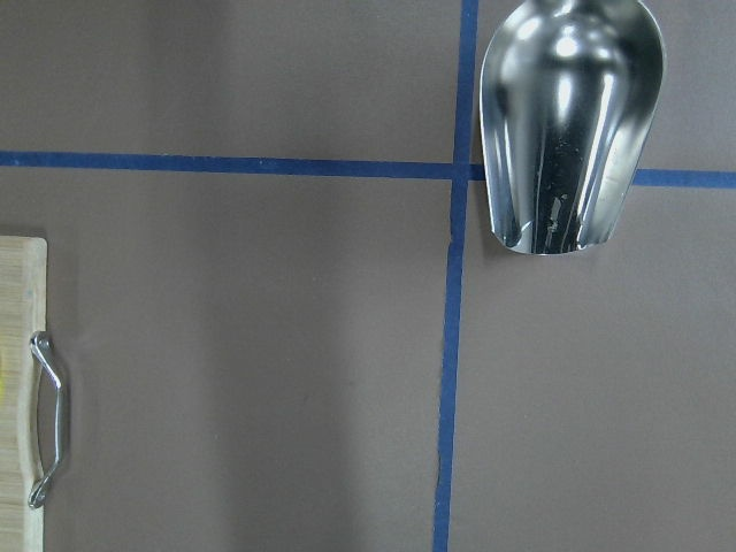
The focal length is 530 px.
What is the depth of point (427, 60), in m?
0.331
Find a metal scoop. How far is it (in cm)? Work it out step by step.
Position in the image: (573, 71)
Endpoints: (482, 127), (649, 127)
Size in the image = 649 − 482 = 167 px
Actual size ≈ 9.6 cm
Distance from the camera = focal length × actual size ÷ size in the image = 530 × 9.6 ÷ 167 = 30.5 cm
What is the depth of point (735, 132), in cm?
32.5
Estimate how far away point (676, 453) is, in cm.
34.4
